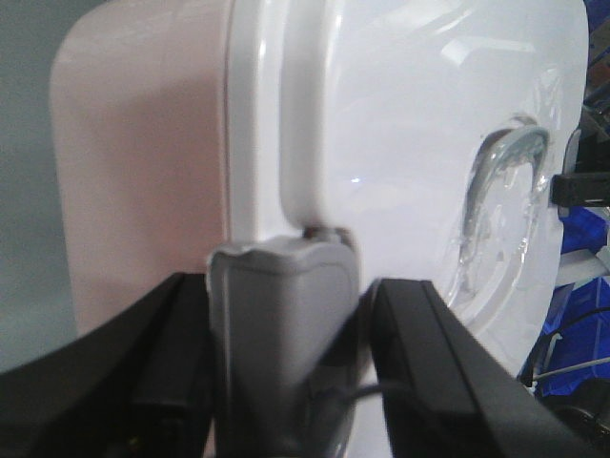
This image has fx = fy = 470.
### What's the distance between the surface at (280, 369) and the surface at (430, 15)? I need it in cm.
9.4 centimeters

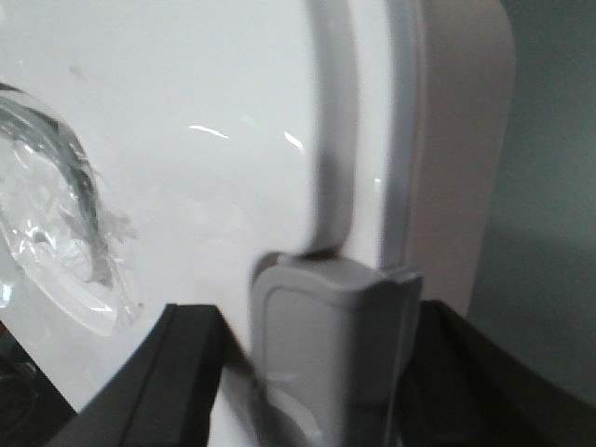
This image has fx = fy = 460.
### What's the distance between the surface at (85, 259) and the surface at (5, 26)? I need it in cm.
7.2 centimeters

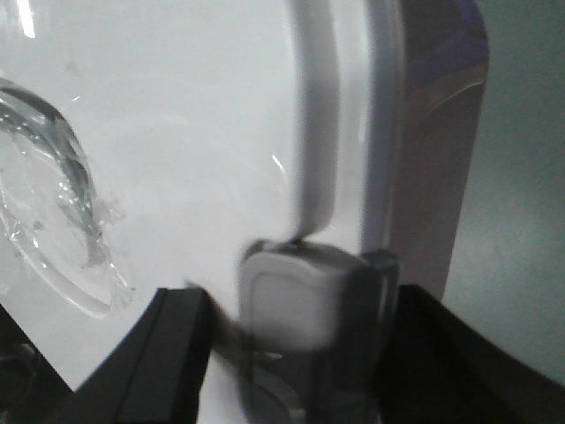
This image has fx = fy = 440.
### What's the distance between the surface at (365, 124) and the surface at (179, 21)? I need it in cm.
4.3 centimeters

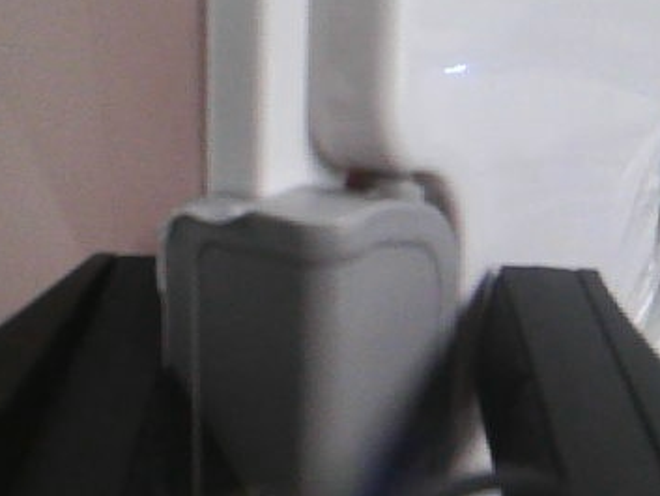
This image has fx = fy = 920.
### What's the distance between the surface at (589, 128) and the surface at (649, 300)? I need it in cm.
6.0 centimeters

